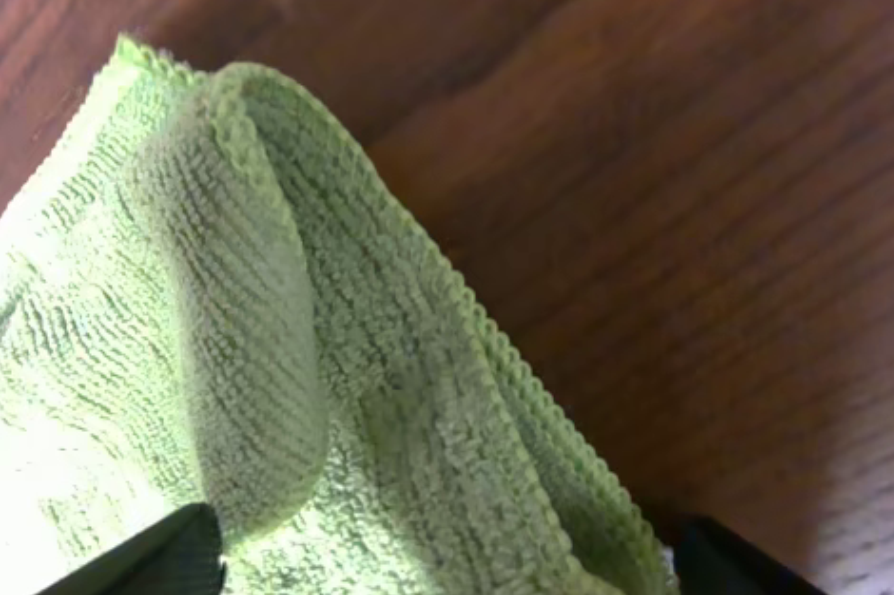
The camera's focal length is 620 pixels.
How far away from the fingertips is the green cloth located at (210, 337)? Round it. 2 inches
